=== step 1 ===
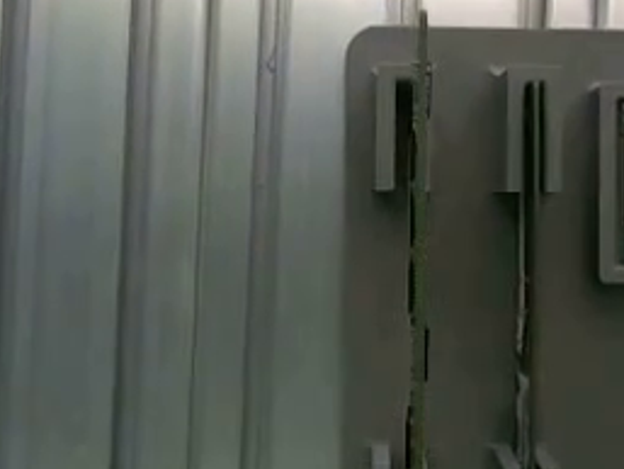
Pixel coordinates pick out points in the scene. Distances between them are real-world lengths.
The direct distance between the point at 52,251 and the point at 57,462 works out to 64mm.
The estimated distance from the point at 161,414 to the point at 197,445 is 15mm.
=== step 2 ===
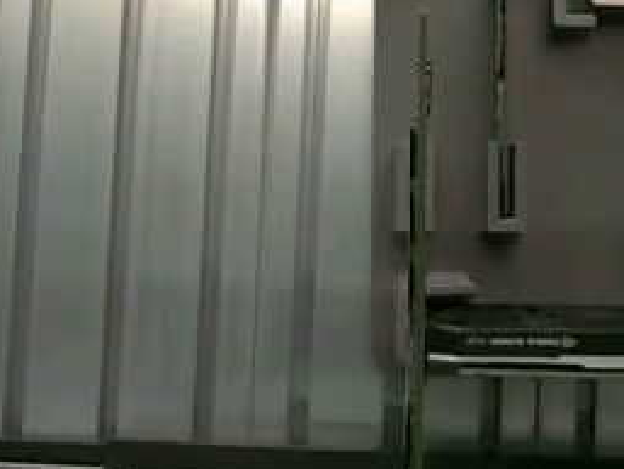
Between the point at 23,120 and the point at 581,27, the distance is 238mm.
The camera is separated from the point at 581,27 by 384mm.
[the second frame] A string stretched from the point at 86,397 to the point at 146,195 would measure 87mm.
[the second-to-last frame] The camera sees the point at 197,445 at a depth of 297mm.
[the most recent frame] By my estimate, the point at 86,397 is 408mm from the camera.
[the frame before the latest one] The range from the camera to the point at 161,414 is 297mm.
